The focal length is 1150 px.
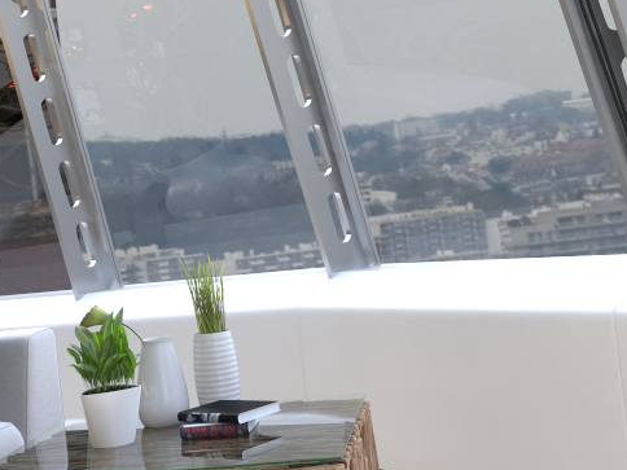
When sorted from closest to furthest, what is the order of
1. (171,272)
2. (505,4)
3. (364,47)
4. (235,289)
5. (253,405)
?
1. (253,405)
2. (505,4)
3. (364,47)
4. (235,289)
5. (171,272)

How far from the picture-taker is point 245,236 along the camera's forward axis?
511 cm

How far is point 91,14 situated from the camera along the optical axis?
16.3 ft

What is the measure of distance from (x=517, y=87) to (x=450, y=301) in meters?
0.76

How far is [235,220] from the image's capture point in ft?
16.7

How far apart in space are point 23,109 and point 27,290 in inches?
43.2

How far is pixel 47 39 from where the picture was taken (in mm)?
5060

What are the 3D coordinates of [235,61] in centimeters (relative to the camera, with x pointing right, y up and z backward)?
(-33, 74, -482)

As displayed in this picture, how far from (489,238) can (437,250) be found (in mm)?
306

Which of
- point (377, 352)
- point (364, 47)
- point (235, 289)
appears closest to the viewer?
point (377, 352)

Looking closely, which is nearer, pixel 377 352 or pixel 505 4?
pixel 505 4

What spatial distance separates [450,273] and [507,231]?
0.28 meters

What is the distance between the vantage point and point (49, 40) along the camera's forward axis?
5057 mm

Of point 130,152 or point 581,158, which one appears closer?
point 581,158

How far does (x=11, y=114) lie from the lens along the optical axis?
17.4ft

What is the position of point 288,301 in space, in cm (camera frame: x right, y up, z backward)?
(-10, -26, -458)

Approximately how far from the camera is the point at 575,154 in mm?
3834

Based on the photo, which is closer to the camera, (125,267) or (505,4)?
(505,4)

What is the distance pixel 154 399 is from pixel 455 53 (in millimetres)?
1643

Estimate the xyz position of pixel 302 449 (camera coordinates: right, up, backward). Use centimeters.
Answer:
(-3, -52, -284)

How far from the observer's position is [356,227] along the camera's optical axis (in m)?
4.88

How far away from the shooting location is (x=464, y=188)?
4308 mm

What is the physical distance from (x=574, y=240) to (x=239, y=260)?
1.70m
